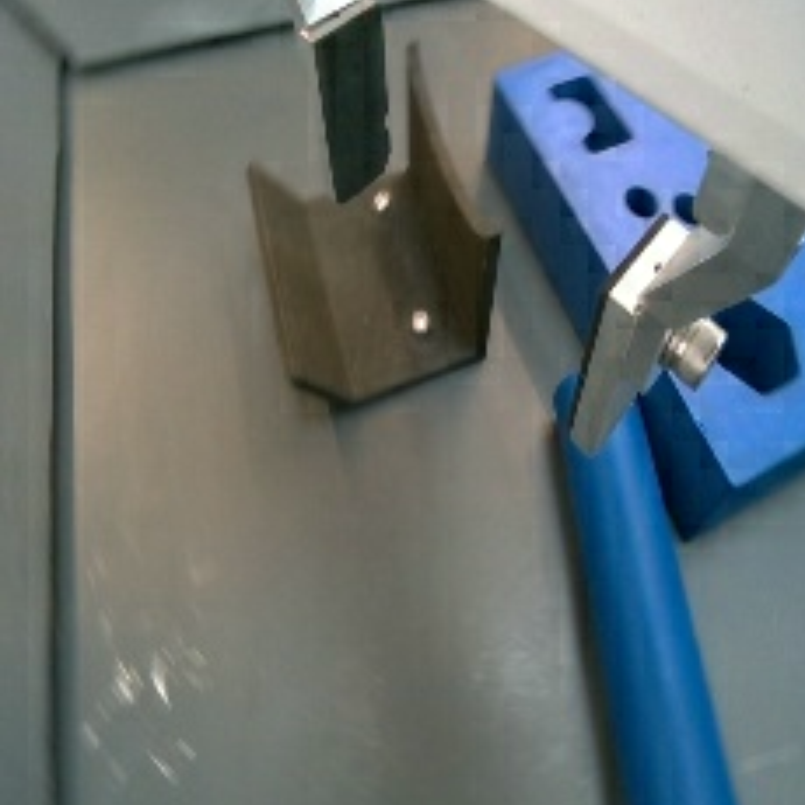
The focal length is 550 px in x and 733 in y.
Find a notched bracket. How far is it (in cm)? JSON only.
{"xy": [379, 292], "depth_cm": 31.9}
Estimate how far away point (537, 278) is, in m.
0.336
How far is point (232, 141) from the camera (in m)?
0.379
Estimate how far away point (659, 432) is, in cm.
26.3
